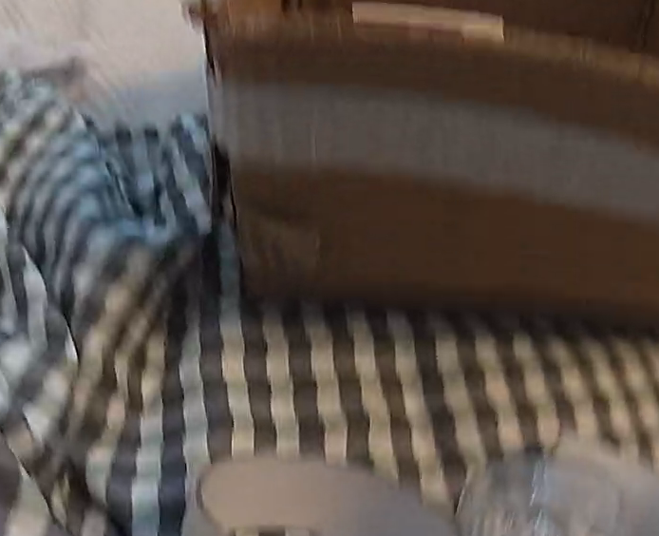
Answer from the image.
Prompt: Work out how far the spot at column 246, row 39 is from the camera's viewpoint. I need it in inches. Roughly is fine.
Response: 6 in

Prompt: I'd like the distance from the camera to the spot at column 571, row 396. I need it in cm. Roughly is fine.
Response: 24 cm

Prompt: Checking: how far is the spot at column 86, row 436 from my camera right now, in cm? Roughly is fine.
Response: 19 cm

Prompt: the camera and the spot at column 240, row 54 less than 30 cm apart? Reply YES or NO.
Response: YES

